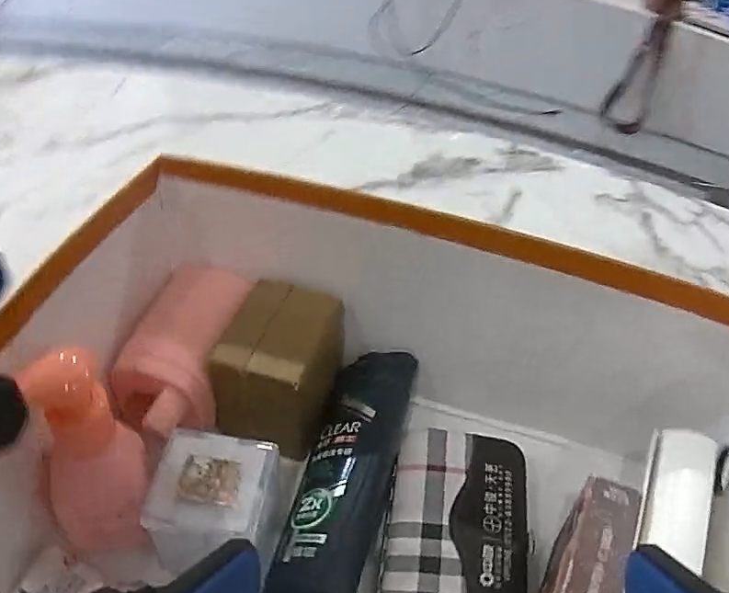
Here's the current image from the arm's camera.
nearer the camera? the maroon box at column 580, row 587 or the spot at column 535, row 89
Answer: the maroon box at column 580, row 587
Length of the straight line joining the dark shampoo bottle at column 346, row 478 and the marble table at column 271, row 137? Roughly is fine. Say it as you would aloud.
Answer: thirty-eight centimetres
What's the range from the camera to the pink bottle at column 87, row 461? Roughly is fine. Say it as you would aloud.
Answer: twenty-six centimetres
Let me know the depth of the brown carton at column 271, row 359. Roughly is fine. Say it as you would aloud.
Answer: thirty centimetres
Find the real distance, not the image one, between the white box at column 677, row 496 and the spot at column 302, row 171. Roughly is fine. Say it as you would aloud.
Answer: thirty-eight centimetres
